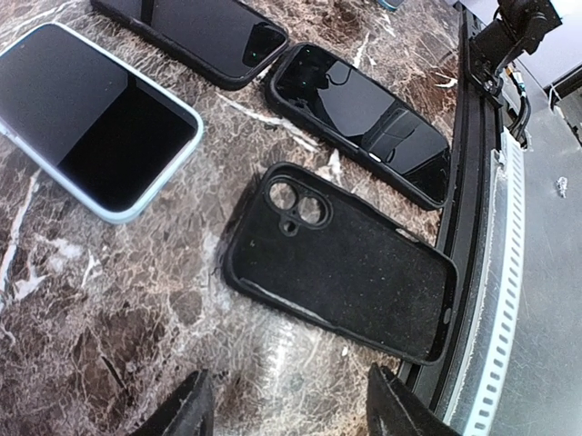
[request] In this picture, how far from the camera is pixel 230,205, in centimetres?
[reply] Roughly 16.2 centimetres from the viewpoint.
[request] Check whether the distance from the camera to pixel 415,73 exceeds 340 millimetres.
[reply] Nope
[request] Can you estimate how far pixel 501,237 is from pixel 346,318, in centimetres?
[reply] Roughly 18.8 centimetres.
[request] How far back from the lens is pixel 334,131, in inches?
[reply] 7.4 inches.
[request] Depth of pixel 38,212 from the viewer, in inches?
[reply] Around 4.9 inches.
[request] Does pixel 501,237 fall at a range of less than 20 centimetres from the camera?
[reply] Nope
